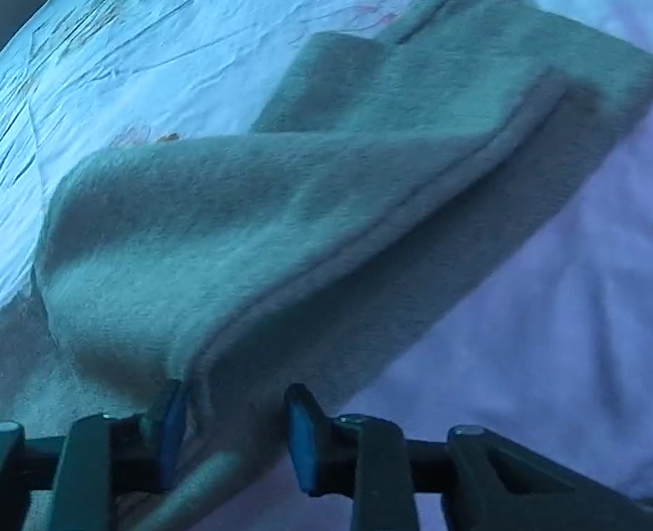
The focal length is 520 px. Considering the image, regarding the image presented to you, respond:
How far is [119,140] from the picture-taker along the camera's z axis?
1.156 ft

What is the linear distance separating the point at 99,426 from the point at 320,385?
82 mm

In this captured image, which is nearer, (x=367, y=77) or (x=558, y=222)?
(x=558, y=222)

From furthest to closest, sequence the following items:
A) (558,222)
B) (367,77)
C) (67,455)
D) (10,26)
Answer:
(10,26) → (367,77) → (558,222) → (67,455)

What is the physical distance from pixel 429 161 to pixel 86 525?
0.131 meters

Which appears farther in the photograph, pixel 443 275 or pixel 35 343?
pixel 35 343

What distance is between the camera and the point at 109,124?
0.381 metres

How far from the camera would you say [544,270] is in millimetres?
161

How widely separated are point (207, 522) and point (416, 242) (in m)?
0.114

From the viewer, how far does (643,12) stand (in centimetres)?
18.5

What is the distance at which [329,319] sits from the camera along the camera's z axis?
0.160 meters

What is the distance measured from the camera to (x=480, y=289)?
168mm

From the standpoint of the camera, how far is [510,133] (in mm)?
175

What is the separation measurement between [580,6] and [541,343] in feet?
0.540

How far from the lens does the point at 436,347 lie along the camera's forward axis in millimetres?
166

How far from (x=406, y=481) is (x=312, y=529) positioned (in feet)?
0.245

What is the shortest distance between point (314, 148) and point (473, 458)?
0.112 meters

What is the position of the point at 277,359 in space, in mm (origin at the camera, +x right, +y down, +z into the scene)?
(-14, 28, 156)

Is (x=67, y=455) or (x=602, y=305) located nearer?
(x=67, y=455)

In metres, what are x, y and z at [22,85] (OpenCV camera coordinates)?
(-0.448, -0.278, 0.658)

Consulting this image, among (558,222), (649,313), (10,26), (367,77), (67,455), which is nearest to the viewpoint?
(67,455)

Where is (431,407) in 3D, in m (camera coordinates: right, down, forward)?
(0.033, 0.044, 0.156)

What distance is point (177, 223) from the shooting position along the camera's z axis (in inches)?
7.14
